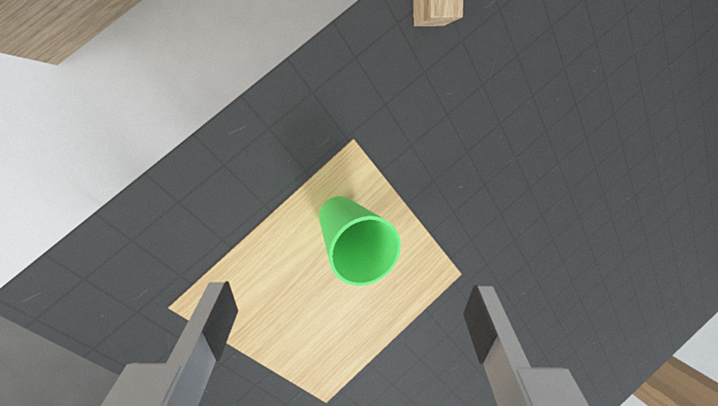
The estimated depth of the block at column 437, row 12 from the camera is 28 cm.
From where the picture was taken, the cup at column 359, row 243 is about 32 cm away.
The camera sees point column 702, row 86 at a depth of 48 cm.
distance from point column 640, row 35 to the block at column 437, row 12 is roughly 34 cm
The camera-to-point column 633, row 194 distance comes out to 50 cm.
